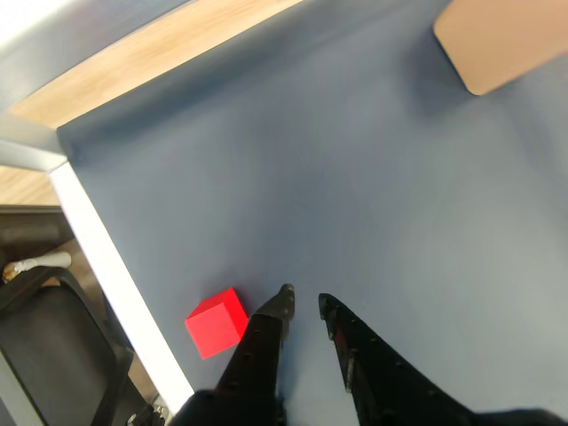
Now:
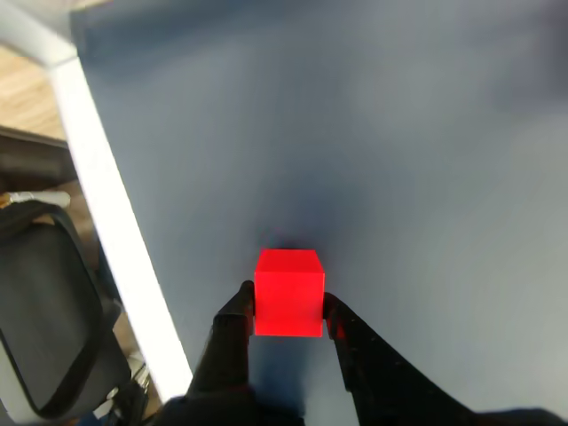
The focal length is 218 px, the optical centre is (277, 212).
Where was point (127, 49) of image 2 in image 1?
[104, 149]
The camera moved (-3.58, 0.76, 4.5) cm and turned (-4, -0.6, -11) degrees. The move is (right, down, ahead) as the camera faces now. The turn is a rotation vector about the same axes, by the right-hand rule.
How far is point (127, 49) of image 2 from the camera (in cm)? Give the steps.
Same point in image 1: (104, 149)
Lens distortion: small
With the camera's turn undone = (104, 149) rotated by (4, 0.6, 11) degrees = (120, 100)
Disparity in y = 100 − 49 = 51 px
Pixels from centre = 100 − 212 = -112 px
Depth = (focal length × move down − pixels from centre × move ahead) / disparity = (218 × 0.76 − (-112) × 4.5) / 51 = (165.68 − (-504)) / 51 = 669.68 / 51 = 13.1 cm
